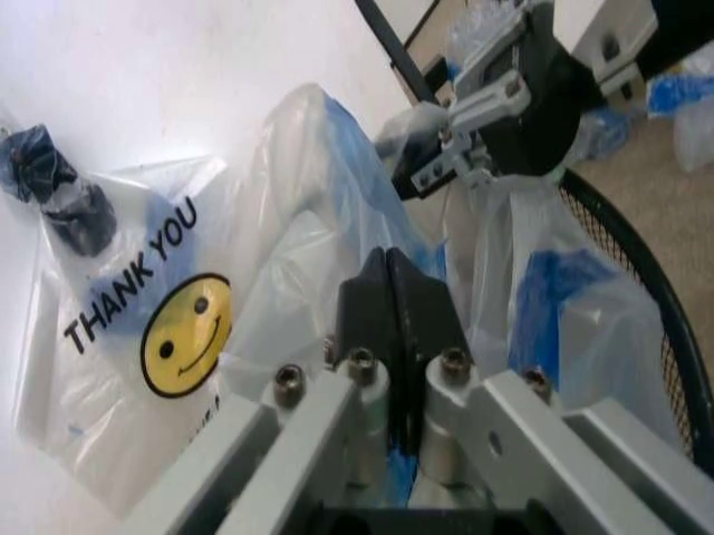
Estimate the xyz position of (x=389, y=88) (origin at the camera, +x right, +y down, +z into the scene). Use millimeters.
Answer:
(67, -256, 682)

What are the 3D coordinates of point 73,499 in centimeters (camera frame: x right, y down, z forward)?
(-28.5, 17.5, 36.6)

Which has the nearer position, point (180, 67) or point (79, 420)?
point (79, 420)

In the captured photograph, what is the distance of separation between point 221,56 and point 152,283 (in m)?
0.25

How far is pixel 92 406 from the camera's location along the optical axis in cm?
37.5

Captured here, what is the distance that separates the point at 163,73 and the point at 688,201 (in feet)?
2.52

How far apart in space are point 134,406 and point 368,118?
48.2cm

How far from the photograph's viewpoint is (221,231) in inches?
17.63

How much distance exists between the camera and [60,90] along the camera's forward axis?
39.2 centimetres

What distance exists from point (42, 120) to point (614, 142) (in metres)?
0.94

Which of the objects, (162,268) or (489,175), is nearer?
(489,175)

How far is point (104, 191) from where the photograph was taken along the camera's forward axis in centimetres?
39.5

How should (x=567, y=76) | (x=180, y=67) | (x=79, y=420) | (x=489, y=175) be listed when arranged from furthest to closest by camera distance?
1. (x=180, y=67)
2. (x=79, y=420)
3. (x=489, y=175)
4. (x=567, y=76)

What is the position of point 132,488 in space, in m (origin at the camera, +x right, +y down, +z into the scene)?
(-0.241, 0.177, 0.390)

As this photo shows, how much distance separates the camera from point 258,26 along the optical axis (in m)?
0.54

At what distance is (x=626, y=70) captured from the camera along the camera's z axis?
0.15 metres

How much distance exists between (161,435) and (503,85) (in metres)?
0.42

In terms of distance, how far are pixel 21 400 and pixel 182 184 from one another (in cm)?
22.2

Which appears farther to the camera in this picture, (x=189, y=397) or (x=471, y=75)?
(x=189, y=397)

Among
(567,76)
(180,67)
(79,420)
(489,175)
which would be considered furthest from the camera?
(180,67)

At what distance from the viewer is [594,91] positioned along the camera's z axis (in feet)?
0.51

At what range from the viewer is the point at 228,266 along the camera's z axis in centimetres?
45.3

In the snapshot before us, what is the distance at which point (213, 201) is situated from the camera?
443 millimetres
